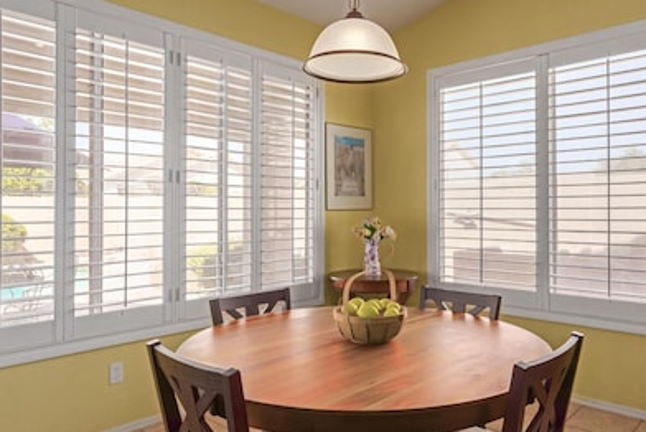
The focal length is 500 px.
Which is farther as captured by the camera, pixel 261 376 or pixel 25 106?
pixel 25 106

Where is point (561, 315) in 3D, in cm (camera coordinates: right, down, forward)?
(159, 66, 324)

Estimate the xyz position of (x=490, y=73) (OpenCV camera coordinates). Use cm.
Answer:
(123, -104, 358)

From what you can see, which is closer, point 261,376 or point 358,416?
point 358,416

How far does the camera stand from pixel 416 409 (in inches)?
53.2

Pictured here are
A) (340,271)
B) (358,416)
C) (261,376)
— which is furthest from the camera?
(340,271)

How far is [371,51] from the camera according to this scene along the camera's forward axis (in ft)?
6.53

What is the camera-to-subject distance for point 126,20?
2.97 metres

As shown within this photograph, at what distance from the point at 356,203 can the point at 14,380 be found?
2.64 m

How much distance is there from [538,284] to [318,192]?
1.78m

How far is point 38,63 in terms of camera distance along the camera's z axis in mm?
2665

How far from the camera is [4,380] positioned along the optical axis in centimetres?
261

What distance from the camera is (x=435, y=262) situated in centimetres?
398

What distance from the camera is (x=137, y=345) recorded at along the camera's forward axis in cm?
306

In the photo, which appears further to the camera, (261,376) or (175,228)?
(175,228)

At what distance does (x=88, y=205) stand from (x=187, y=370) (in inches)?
68.4

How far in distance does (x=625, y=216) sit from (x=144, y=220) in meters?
2.87

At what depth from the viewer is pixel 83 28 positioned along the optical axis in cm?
280

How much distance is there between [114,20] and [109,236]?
3.96 ft

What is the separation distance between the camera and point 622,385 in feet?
9.82

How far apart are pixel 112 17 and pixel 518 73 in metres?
2.59

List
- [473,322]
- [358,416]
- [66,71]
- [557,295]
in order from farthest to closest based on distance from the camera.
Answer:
[557,295]
[66,71]
[473,322]
[358,416]

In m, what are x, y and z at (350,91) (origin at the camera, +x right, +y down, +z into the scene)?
(0.24, -1.07, 4.30)
